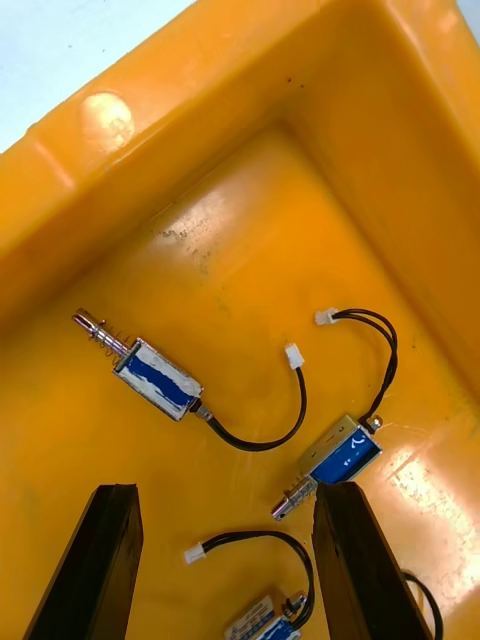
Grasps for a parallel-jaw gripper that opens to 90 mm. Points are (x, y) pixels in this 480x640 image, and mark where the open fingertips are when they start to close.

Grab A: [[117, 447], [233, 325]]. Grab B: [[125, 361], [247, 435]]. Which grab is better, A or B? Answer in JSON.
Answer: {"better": "A", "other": "finger_hits_object"}

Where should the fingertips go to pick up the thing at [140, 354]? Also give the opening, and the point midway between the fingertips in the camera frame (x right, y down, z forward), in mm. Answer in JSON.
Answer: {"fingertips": [[160, 438], [224, 361]], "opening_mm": 39, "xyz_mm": [-14, 35, 152]}

